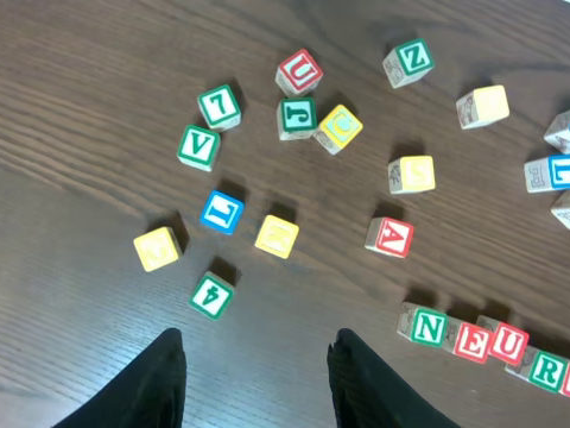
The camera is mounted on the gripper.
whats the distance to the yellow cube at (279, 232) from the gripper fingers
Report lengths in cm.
24.1 cm
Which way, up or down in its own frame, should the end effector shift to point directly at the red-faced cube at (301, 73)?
up
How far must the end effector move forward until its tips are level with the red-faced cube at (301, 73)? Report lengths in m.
0.294 m
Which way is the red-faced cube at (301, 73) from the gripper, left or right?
right
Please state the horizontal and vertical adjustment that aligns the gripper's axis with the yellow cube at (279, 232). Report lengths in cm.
right: 2.2 cm, then down: 8.9 cm
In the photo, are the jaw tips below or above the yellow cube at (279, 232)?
below
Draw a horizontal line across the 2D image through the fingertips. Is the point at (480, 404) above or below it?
below
